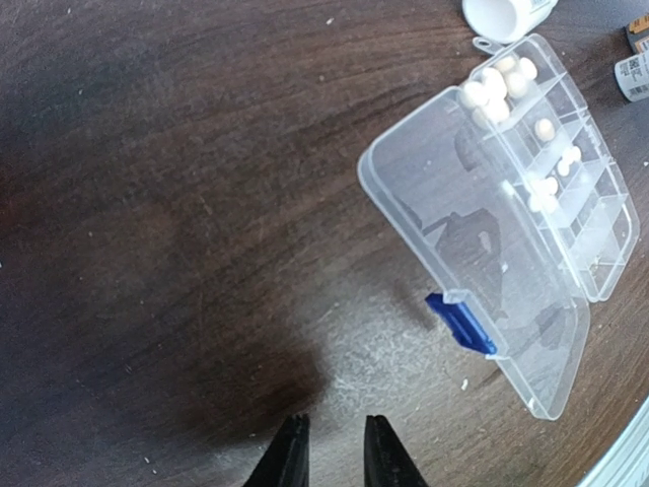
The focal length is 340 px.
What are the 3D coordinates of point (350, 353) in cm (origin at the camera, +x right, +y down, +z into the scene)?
(0.6, 3.6, 11.9)

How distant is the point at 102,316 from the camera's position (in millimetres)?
97

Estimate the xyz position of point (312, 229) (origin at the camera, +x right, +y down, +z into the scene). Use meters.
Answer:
(-0.007, -0.008, 0.116)

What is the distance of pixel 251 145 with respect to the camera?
4.34 inches

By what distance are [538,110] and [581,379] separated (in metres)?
0.153

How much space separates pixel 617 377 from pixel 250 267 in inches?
9.55

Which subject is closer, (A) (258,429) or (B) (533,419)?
(A) (258,429)

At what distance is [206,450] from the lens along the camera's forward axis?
0.106 meters

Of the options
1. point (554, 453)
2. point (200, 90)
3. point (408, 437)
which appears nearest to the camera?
point (200, 90)

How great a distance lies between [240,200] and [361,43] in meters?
0.080

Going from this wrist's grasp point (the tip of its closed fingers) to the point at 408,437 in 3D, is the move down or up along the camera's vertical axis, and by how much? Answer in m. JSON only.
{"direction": "down", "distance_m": 0.024}

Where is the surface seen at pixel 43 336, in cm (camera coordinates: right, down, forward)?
(-10.6, 3.0, 9.1)

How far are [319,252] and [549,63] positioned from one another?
0.519ft

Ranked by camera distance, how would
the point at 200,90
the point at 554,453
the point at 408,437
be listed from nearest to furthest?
1. the point at 200,90
2. the point at 408,437
3. the point at 554,453

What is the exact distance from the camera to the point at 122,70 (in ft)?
0.318

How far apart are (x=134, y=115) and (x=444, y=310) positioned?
0.414 ft

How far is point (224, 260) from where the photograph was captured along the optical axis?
4.27 inches

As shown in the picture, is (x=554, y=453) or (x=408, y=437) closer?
(x=408, y=437)

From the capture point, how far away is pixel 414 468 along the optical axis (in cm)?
6.5

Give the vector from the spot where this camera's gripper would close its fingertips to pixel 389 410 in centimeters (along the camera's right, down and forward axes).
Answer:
(2.1, 0.9, 3.1)

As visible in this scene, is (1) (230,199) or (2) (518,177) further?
(2) (518,177)

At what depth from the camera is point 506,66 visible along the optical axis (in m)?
0.131

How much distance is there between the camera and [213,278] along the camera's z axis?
107 mm

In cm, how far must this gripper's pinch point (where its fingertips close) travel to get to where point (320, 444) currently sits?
3.2

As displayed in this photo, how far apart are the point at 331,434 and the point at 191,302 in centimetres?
7.1

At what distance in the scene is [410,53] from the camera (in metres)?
0.125

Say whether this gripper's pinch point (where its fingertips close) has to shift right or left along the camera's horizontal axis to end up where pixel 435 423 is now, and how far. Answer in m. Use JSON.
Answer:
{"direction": "right", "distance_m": 0.042}
